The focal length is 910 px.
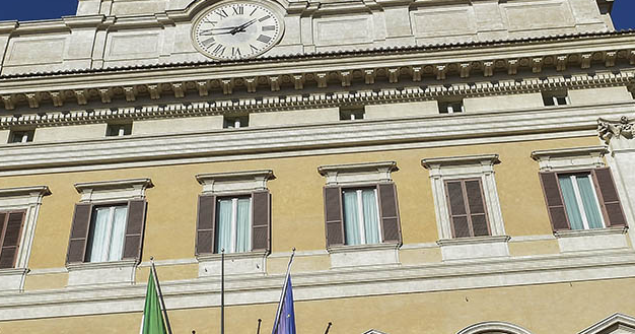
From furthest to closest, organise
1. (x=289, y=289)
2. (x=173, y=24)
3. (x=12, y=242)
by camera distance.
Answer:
1. (x=173, y=24)
2. (x=12, y=242)
3. (x=289, y=289)

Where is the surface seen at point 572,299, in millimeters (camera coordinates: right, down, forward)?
(4770, 2484, 16879)

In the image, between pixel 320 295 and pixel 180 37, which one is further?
pixel 180 37

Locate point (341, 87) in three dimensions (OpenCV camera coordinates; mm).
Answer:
(538, -1774, 20402)

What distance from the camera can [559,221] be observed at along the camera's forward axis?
59.2ft

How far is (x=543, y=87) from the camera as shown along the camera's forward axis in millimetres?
20163

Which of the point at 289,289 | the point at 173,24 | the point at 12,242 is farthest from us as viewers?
the point at 173,24

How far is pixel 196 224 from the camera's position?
18621mm

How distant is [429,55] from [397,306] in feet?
19.5

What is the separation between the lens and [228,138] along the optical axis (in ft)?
65.5

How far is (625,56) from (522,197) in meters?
4.30

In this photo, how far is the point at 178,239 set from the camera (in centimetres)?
1846

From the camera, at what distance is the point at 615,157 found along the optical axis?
1888 centimetres

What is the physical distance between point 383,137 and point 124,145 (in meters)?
5.66

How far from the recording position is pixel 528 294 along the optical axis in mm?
16988

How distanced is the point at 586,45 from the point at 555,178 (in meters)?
3.31

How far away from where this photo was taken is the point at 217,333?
669 inches

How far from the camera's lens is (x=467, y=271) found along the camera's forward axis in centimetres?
1731

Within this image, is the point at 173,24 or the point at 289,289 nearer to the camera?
the point at 289,289

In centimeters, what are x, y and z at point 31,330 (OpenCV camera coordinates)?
(-535, 307, 1736)

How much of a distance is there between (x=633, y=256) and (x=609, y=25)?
6435 mm

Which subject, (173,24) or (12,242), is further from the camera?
(173,24)

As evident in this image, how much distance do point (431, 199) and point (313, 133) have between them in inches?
119
